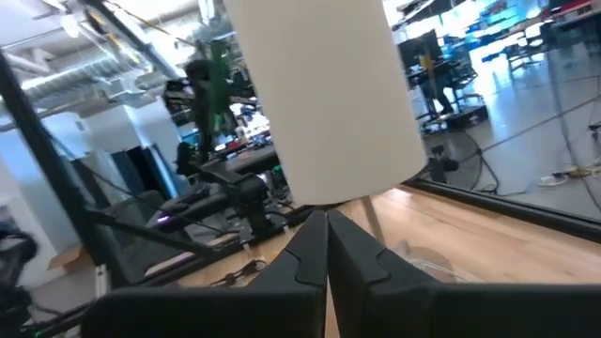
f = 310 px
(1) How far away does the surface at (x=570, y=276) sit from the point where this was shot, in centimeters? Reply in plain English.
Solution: The z-distance from the camera to the surface at (x=570, y=276) is 32.3 centimeters.
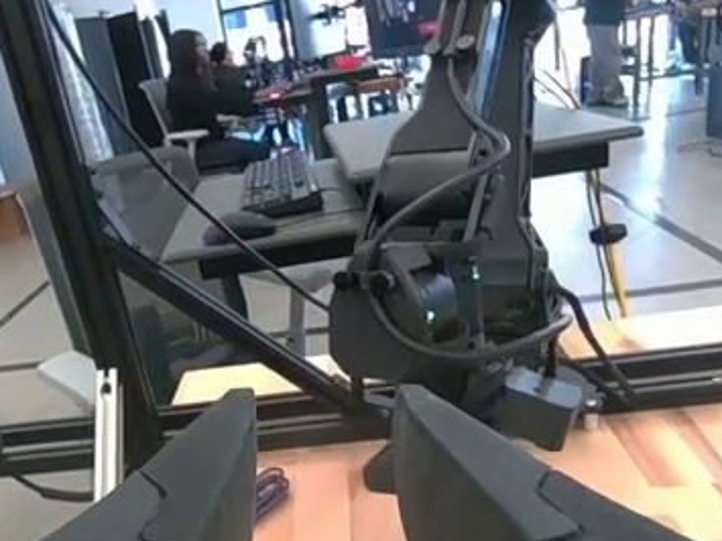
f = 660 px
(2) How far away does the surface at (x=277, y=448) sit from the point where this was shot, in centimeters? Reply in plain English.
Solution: The z-distance from the camera to the surface at (x=277, y=448) is 61.7 centimeters.
